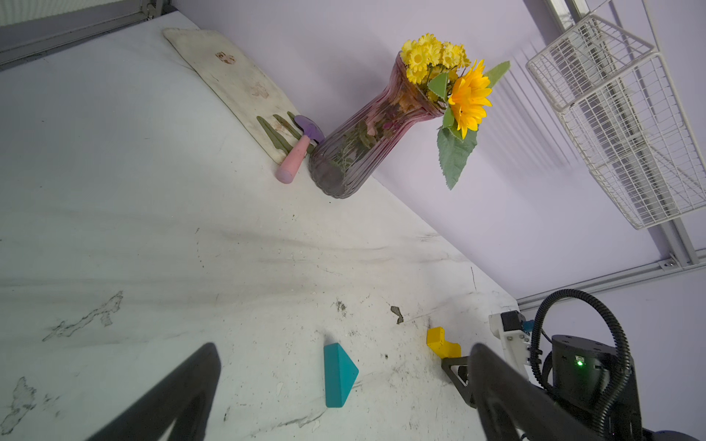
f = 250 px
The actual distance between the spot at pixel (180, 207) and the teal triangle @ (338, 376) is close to 25 cm.
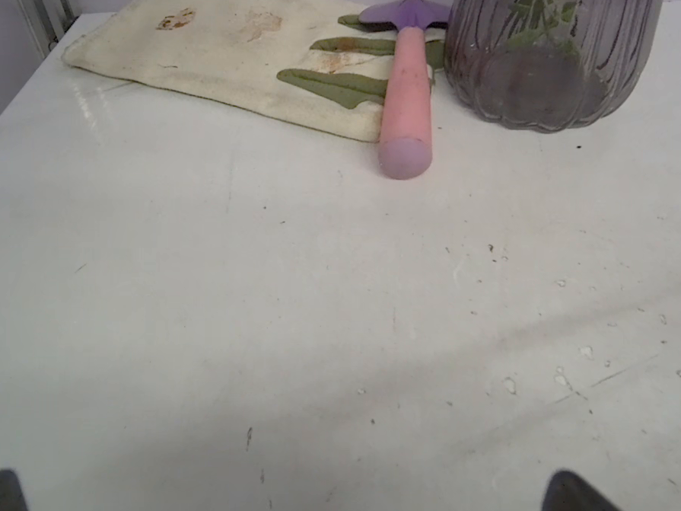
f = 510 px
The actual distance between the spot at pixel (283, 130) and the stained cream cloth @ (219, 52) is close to 9 cm.
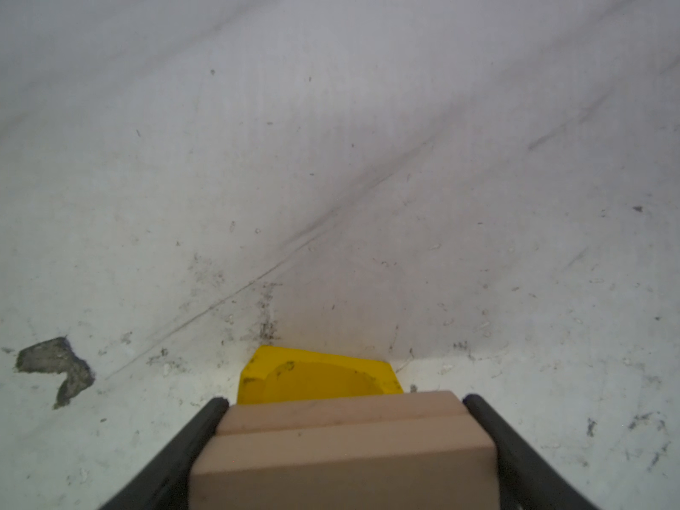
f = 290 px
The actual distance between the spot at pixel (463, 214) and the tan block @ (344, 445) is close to 10 cm.
